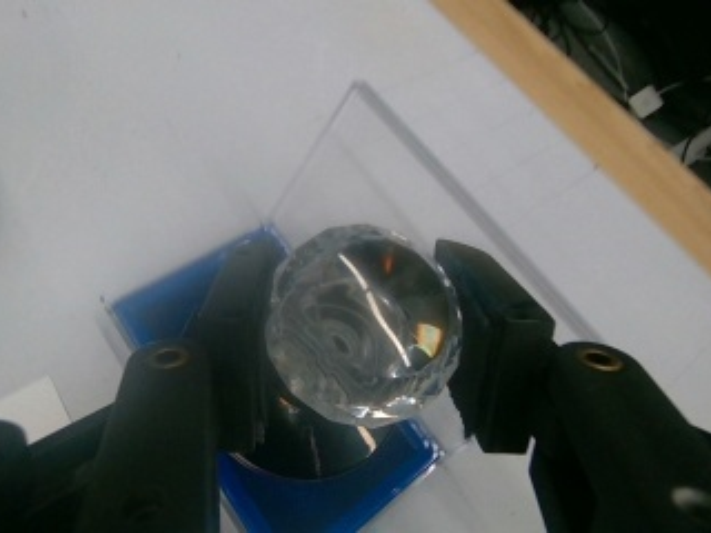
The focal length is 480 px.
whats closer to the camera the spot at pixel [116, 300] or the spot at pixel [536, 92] The spot at pixel [116, 300]
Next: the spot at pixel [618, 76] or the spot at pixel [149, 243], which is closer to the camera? The spot at pixel [149, 243]
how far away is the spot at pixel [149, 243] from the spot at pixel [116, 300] 3.3 cm
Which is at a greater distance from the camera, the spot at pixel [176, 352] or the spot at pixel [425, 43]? The spot at pixel [425, 43]
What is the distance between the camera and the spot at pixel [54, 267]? 21.5 cm
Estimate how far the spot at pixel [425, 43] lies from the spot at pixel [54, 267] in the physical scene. 28.7 cm
